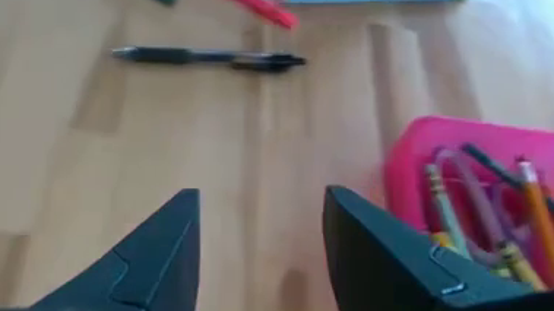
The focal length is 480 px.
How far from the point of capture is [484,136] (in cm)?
34.2

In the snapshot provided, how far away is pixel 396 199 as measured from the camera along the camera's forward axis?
0.321 m

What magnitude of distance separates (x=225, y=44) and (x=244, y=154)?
89 millimetres

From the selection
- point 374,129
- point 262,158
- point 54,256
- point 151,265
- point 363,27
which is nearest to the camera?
point 151,265

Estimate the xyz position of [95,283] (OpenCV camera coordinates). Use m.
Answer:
(-0.024, 0.017, 0.062)

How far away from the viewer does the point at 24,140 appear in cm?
27.3

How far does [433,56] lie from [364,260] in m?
0.350

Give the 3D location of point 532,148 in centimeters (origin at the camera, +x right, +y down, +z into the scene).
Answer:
(17.4, -0.6, 35.2)

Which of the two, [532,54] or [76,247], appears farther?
[532,54]

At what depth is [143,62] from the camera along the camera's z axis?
12.55 inches

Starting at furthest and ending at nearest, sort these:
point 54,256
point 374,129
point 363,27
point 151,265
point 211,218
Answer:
point 363,27
point 374,129
point 211,218
point 54,256
point 151,265

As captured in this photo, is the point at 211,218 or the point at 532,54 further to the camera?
the point at 532,54

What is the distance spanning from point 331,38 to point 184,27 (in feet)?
0.379

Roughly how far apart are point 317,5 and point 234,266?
0.224 m

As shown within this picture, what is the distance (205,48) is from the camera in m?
0.339

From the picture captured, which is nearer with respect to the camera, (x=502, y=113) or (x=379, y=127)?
(x=379, y=127)

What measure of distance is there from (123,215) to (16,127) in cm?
8.8

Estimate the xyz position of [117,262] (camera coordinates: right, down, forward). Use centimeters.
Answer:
(-2.4, 1.6, 6.8)

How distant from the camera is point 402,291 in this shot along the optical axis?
7.1 centimetres

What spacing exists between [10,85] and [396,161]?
0.259 metres

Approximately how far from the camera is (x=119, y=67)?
312mm

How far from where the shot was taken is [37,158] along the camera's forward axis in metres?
0.271

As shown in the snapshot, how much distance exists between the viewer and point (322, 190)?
12.58 inches
